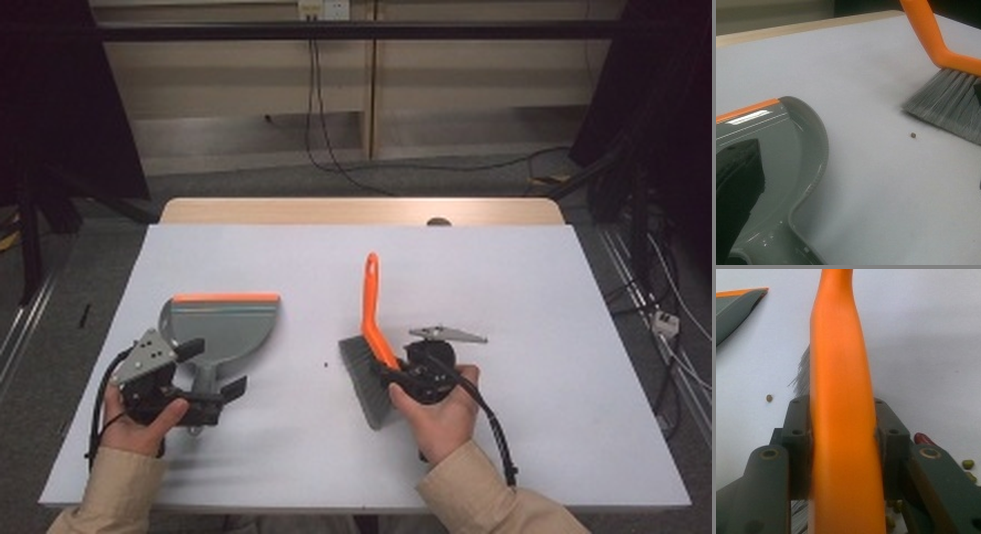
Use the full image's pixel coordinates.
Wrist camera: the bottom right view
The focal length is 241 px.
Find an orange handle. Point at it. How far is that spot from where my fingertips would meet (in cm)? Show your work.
Where the fingertips would meet: pixel (833, 415), depth ≈ 11.2 cm
Orange handle: pixel (839, 369), depth ≈ 8.4 cm
Ahead = object depth - fingertip depth = 8.4 - 11.2 = -2.8 cm
Right of the fingertips ≈ 0.0 cm
Down from the fingertips ≈ -1.8 cm
Straight-line distance = sqrt(ahead^2 + right^2 + down^2) = sqrt((-2.8)^2 + 0.0^2 + (-1.8)^2) = 3.3 cm
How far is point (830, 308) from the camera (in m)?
0.092
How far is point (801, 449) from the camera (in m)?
0.075
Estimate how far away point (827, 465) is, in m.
0.073
